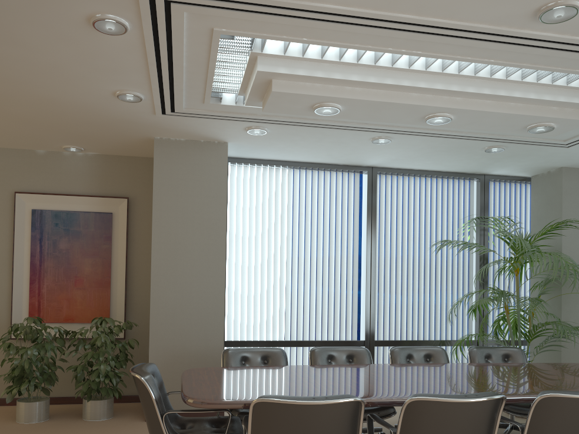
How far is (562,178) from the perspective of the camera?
22.0ft

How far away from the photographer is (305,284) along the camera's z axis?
6600 millimetres

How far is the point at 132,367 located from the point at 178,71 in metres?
2.20

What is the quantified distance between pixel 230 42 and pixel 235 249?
330 centimetres

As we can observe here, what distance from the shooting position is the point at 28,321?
5.27m

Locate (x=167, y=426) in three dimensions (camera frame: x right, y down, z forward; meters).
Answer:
(-0.81, 1.39, 3.33)

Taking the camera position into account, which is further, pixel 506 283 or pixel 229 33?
pixel 506 283

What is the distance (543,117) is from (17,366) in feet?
17.7

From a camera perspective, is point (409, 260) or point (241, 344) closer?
point (241, 344)

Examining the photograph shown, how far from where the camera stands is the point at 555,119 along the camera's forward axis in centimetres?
435

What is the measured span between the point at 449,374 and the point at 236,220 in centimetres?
331

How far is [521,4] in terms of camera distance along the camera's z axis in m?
3.04

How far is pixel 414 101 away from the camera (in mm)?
4068

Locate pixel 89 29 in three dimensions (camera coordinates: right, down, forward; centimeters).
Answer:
(-125, -116, 339)

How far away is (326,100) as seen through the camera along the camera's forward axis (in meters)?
4.01

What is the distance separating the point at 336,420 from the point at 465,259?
4.89 metres

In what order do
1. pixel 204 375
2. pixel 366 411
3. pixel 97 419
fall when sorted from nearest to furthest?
pixel 204 375 < pixel 366 411 < pixel 97 419

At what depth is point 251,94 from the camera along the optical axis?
4.15 meters

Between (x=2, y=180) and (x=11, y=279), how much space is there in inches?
46.2

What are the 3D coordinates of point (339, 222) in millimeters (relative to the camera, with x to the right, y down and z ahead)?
(657, 77, 6816)

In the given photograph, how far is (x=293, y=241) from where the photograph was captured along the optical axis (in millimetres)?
6637

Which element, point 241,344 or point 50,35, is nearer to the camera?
point 50,35

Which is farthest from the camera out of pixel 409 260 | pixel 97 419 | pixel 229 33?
pixel 409 260
